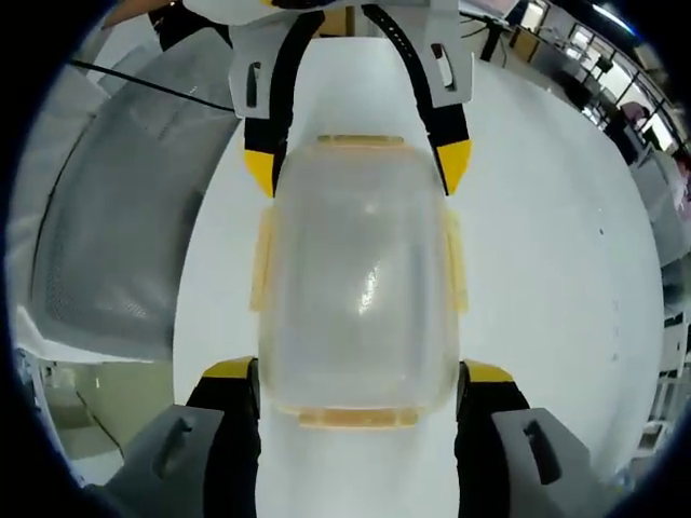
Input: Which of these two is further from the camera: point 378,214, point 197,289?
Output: point 197,289
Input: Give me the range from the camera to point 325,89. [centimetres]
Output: 26.7 cm
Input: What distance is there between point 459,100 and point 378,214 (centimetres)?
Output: 9.6 cm
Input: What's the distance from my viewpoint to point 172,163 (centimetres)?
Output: 20.9 cm
